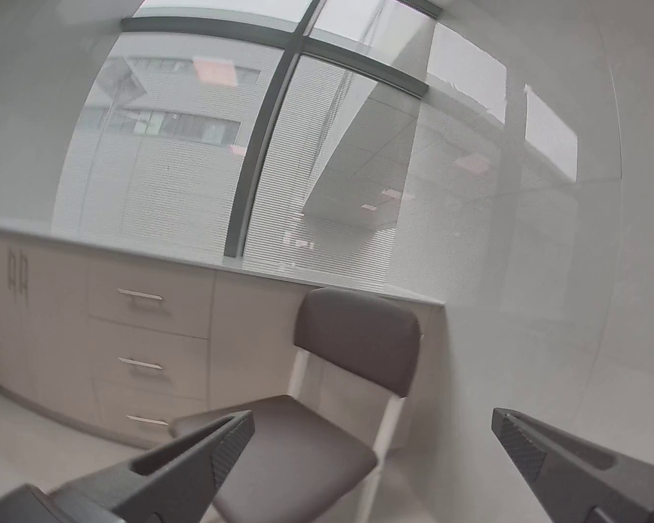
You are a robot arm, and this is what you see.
Given the spot at pixel [426, 332] and the spot at pixel [154, 334], the farther one from the lens is the spot at pixel [426, 332].
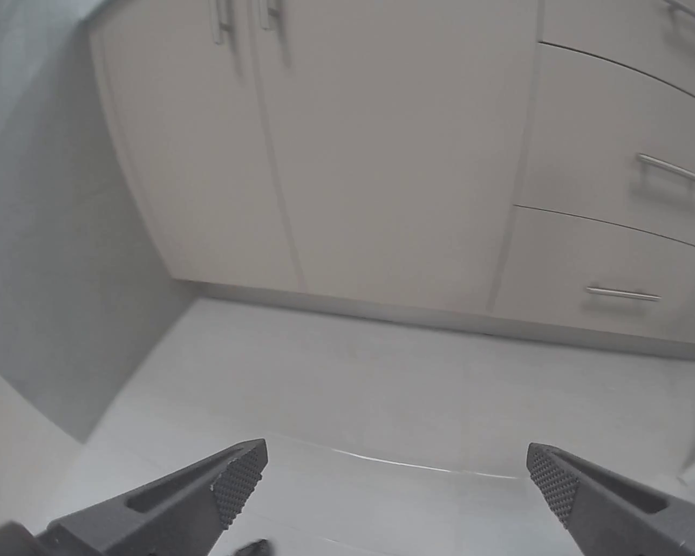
Given the spot at pixel [357, 312] and the spot at pixel [385, 505], the farther one from the lens is the spot at pixel [357, 312].
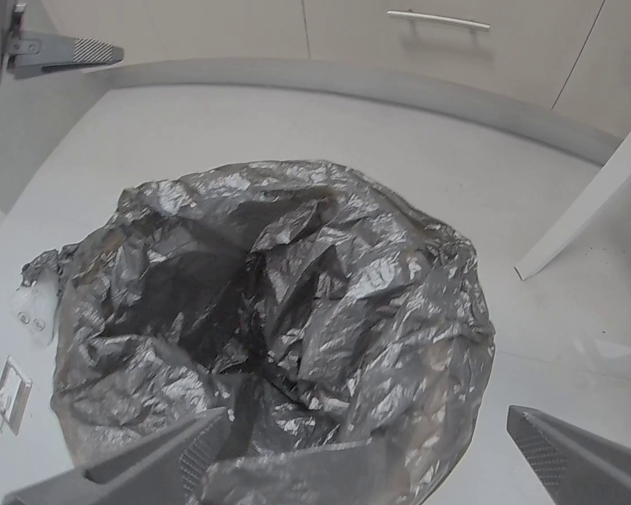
Given the spot at pixel [570, 469] and the spot at pixel [458, 39], the farther one from the lens is the spot at pixel [458, 39].
